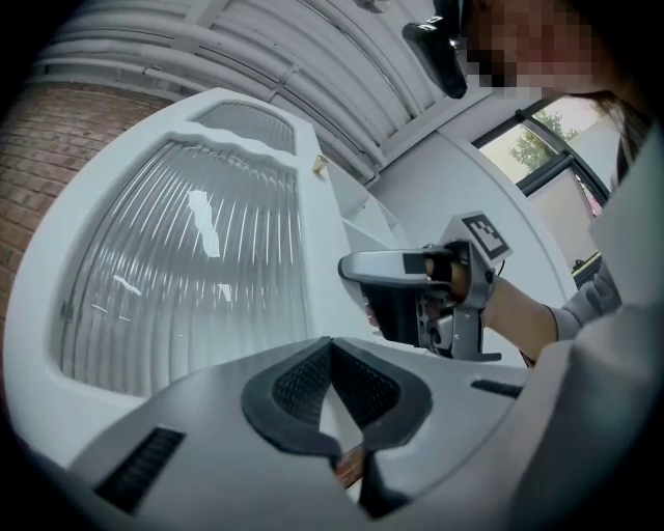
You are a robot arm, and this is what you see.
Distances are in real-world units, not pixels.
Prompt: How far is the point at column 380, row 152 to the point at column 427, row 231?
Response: Roughly 73.5 centimeters.

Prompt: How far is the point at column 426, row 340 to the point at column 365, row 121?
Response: Roughly 174.6 centimeters.

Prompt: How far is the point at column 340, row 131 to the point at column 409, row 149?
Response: Roughly 82.9 centimeters.

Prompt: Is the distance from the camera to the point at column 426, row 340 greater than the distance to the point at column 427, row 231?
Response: No.

